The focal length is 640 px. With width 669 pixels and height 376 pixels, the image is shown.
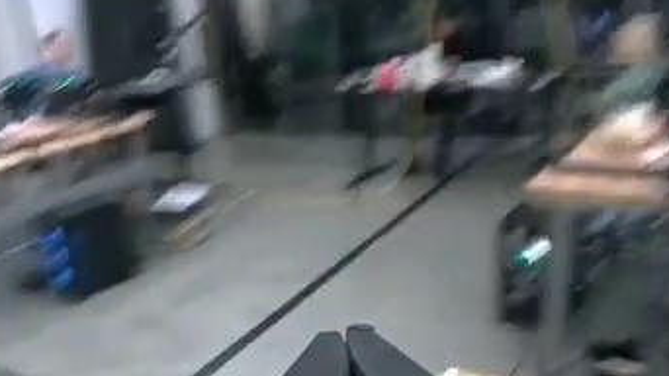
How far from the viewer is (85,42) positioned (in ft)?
13.459

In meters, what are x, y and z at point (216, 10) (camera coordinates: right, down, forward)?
(-1.084, -1.594, 5.851)

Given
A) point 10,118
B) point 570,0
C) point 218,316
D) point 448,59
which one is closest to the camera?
point 218,316

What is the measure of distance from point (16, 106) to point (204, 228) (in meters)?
1.436

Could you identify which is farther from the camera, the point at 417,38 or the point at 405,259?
the point at 417,38

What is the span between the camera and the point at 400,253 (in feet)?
12.408

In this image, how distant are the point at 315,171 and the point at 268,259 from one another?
181.4 cm

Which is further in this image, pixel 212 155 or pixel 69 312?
pixel 212 155

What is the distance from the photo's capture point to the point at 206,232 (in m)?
4.371

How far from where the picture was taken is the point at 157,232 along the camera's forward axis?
14.122 ft

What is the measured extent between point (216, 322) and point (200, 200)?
69.00 inches

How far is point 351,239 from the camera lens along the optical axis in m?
4.032

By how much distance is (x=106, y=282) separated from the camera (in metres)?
3.528

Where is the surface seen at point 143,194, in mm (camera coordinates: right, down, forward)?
(-1270, 47, 4147)

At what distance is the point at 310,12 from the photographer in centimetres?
558.7

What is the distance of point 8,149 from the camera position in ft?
10.812

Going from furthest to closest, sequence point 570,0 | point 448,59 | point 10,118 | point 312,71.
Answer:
1. point 312,71
2. point 448,59
3. point 570,0
4. point 10,118

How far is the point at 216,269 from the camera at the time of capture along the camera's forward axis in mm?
3719

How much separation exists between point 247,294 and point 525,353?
145.6 centimetres

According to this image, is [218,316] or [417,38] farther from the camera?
[417,38]

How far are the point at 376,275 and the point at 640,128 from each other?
1.569m

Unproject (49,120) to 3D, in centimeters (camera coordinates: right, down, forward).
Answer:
(-171.5, -40.6, 374.9)

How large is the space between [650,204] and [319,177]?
368.9cm
